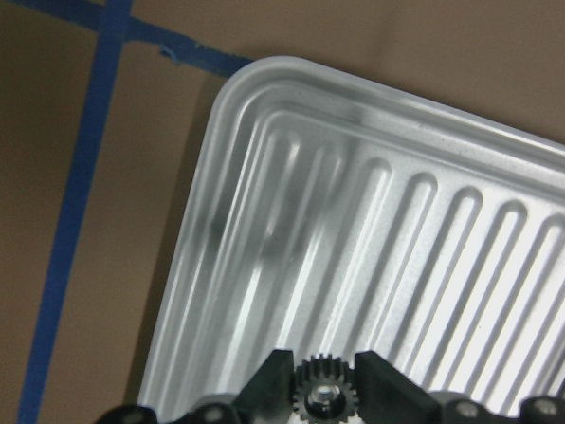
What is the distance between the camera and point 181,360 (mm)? 203 millimetres
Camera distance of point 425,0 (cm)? 17 centimetres
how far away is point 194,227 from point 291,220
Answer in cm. 4 centimetres
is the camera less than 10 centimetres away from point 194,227 no
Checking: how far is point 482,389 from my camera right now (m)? 0.20 metres
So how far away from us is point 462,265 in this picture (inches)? 7 inches
